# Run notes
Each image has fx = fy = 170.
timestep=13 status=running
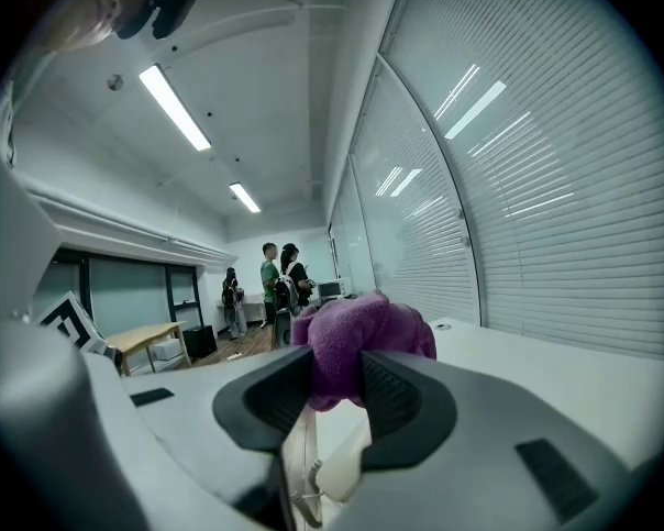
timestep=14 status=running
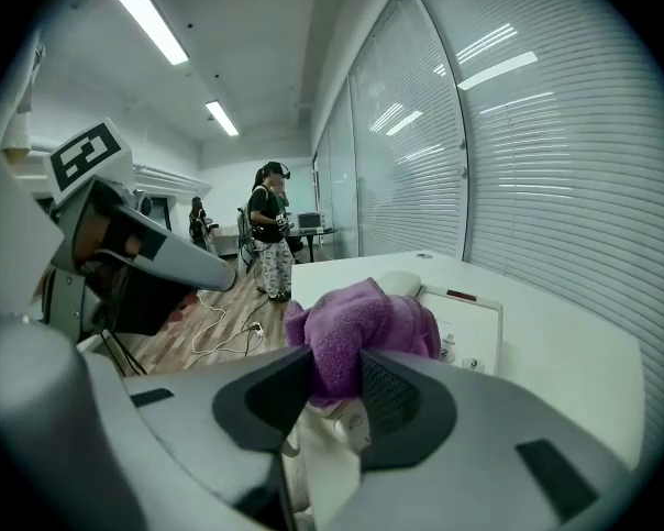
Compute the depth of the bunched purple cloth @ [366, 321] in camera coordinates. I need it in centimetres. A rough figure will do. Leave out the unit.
10
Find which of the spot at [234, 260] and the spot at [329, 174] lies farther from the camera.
spot at [234, 260]
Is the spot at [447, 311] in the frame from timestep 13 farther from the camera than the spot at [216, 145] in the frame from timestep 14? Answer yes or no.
no
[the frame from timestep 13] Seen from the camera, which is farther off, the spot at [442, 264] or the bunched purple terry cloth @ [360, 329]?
spot at [442, 264]
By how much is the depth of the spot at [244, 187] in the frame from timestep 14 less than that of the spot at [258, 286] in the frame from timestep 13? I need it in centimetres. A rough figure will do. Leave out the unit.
65
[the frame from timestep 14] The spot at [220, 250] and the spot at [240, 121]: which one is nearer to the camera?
spot at [240, 121]
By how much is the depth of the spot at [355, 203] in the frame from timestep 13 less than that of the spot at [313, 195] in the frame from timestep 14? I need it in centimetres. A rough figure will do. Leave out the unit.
251
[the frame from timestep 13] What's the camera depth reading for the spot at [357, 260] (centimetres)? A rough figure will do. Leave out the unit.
212
